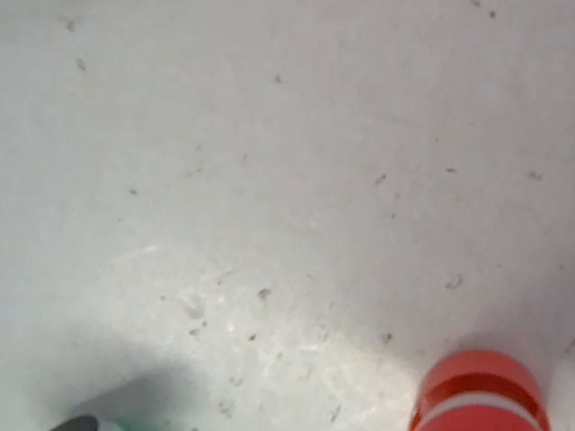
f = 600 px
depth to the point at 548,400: 11.1 cm
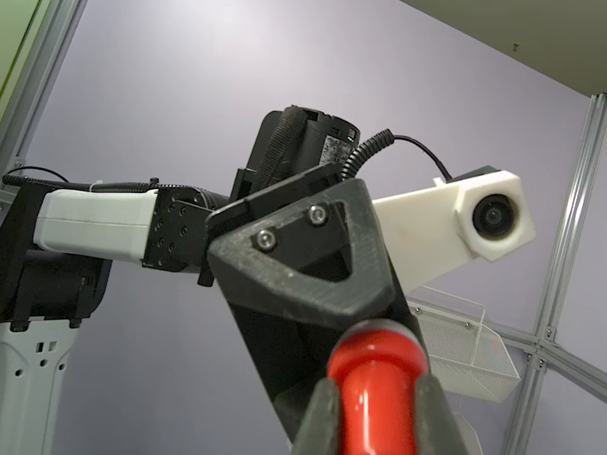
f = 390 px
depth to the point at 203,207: 29.4 cm
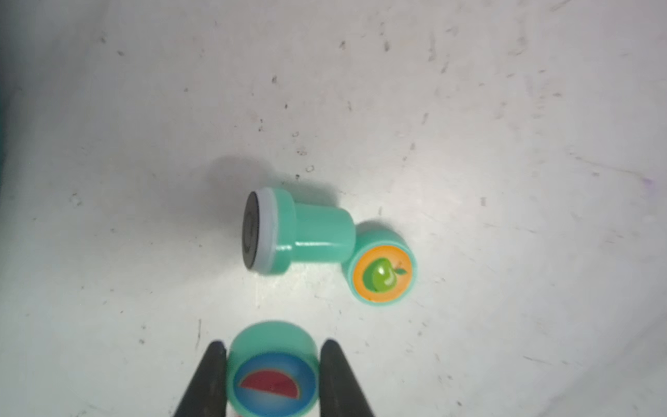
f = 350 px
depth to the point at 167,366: 14.2 cm
